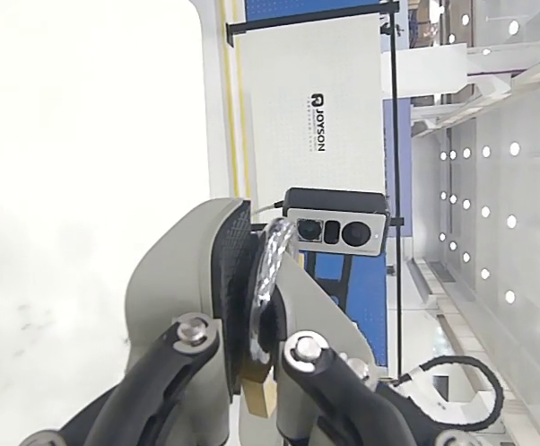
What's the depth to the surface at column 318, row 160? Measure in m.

Around 3.211 m.

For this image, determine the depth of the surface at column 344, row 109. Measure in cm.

Somewhere near 310.8 cm.

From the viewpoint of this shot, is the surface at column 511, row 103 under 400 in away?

Yes.

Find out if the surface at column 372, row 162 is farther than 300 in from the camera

No.

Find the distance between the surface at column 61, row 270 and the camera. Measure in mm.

Depth: 332 mm.

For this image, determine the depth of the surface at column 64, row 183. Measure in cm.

33.7 cm, roughly.

